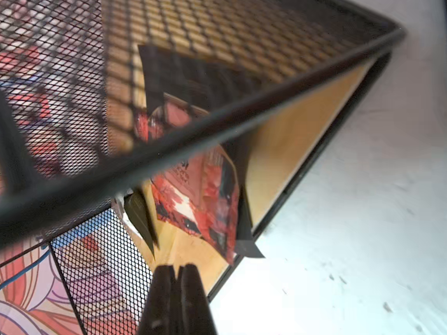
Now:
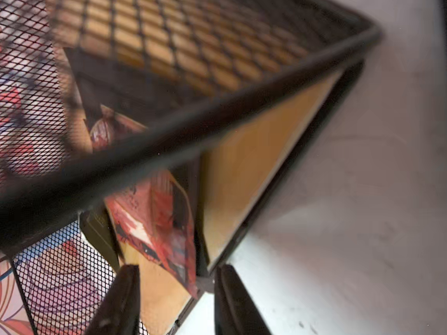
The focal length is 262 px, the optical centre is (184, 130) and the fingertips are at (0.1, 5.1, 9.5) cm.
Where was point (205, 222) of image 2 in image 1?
[248, 191]
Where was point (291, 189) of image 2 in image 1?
[328, 156]
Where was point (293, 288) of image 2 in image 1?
[325, 244]
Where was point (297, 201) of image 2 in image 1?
[333, 167]
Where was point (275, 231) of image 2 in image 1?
[311, 194]
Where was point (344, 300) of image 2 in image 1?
[371, 247]
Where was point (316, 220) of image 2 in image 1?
[348, 181]
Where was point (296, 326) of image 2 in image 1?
[327, 279]
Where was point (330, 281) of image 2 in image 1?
[358, 231]
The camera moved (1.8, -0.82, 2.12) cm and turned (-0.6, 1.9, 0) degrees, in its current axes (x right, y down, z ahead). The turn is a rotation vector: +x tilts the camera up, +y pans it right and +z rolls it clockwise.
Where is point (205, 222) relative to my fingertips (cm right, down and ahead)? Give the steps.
Same point in image 1: (248, 191)
Lens distortion: small
Without the rotation = (248, 191) rotated by (0.6, -1.9, 0) degrees = (239, 188)
Shift in x = 239 − 205 = 34 px
Pixels from centre = 239 − 184 = 55 px
Depth = (focal length × move right − pixels from centre × move ahead) / shift = (262 × 1.8 − 55 × 2.12) / 34 = (471.6 − 116.6) / 34 = 355 / 34 = 10.4 cm
Right of the camera ≈ 0.8 cm
Down from the camera ≈ 3.4 cm
Offset = (right, down, depth) − fingertips = (0.8, 3.4, 10.4) − (0.1, 5.1, 9.5) = (0.7, -1.7, 0.9) cm
Between the fingers? no
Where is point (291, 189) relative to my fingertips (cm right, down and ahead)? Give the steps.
Same point in image 1: (328, 156)
Lens distortion: small
Without the rotation = (328, 156) rotated by (0.6, -1.9, 0) degrees = (317, 153)
Shift in y = 153 − 189 = -36 px
Pixels from centre = 153 − 130 = 23 px
Depth = (focal length × move down − pixels from centre × move ahead) / shift = (262 × (-0.82) − 23 × 2.12) / (-36) = (-214.84 − 48.76) / (-36) = -263.6 / (-36) = 7.3 cm
Right of the camera ≈ 3.0 cm
Down from the camera ≈ 1.5 cm
Offset = (right, down, depth) − fingertips = (3.0, 1.5, 7.3) − (0.1, 5.1, 9.5) = (2.9, -3.6, -2.2) cm
Between the fingers? no
